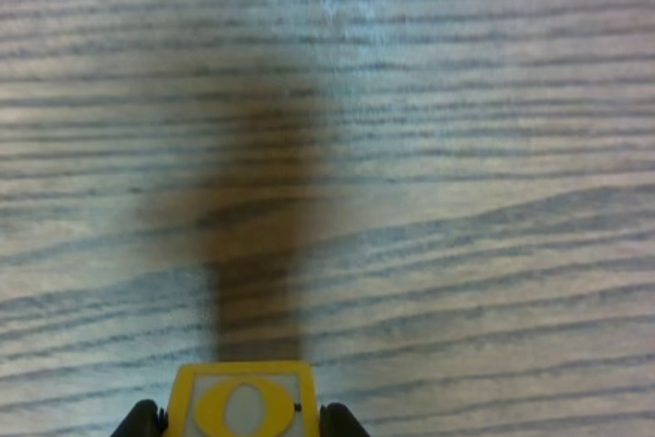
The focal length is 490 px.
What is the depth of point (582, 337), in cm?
13.2
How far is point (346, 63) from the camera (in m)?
0.11
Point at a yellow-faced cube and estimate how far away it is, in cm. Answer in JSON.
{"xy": [242, 407], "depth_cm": 8.9}
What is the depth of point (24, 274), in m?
0.13
